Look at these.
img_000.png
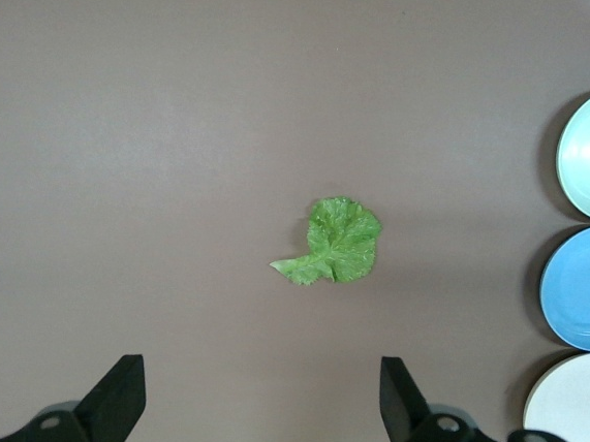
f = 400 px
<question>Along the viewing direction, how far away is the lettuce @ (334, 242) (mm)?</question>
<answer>Maybe 590 millimetres.</answer>
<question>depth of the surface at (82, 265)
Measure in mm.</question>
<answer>Estimated at 596 millimetres.</answer>
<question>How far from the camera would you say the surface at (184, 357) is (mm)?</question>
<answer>Around 617 millimetres.</answer>
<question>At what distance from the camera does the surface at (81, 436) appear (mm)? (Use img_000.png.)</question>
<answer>Somewhere near 98 millimetres.</answer>
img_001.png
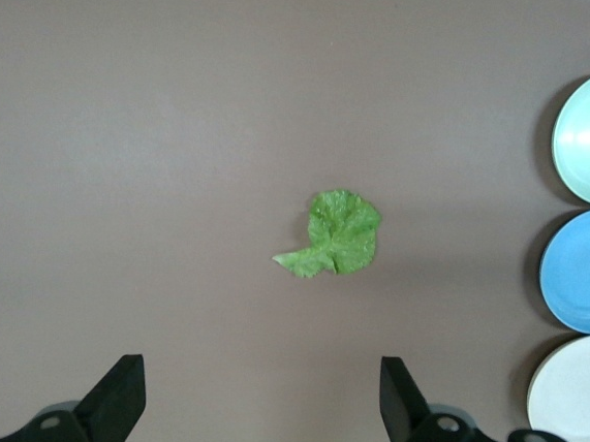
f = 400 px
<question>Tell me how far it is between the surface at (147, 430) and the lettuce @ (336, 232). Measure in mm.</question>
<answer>447 millimetres</answer>
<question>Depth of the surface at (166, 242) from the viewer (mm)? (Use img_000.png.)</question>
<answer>About 597 millimetres.</answer>
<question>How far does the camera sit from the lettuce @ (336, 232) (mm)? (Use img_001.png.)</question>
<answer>Close to 600 millimetres.</answer>
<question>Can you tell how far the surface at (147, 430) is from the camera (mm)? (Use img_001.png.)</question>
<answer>642 millimetres from the camera.</answer>
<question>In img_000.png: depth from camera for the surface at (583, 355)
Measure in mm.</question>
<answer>616 millimetres from the camera.</answer>
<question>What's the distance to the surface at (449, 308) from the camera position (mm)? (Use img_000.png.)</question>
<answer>Close to 623 millimetres.</answer>
